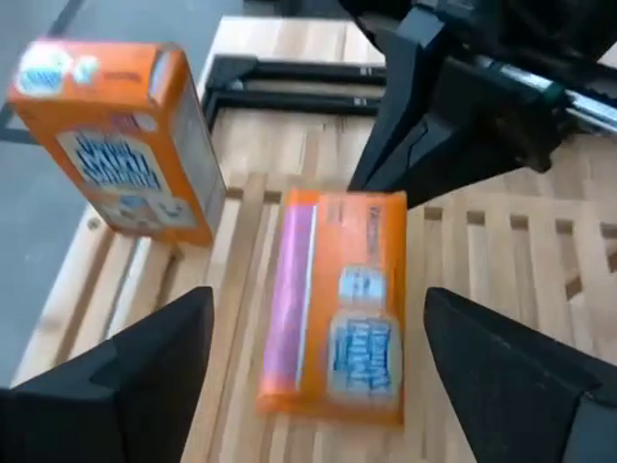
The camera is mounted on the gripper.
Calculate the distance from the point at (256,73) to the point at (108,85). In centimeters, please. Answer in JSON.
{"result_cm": 42.2}
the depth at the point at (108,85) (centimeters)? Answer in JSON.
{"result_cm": 16.7}
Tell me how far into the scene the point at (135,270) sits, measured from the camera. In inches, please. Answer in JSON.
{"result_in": 10.4}
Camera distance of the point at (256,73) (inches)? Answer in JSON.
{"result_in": 22.1}
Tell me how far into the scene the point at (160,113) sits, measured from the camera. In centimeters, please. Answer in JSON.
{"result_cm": 17.1}
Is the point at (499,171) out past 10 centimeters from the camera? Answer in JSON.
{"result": true}
